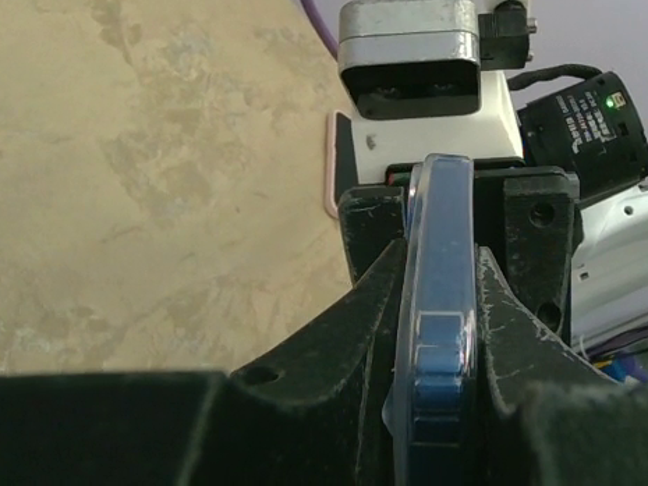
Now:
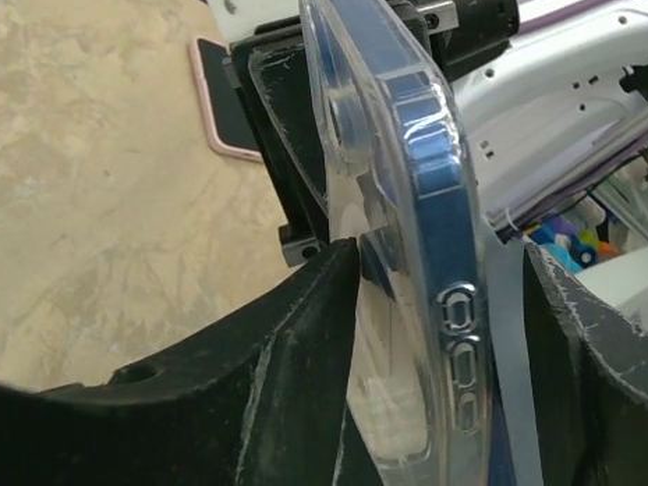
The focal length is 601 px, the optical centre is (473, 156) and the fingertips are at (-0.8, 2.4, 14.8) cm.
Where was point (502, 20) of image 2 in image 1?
[634, 167]
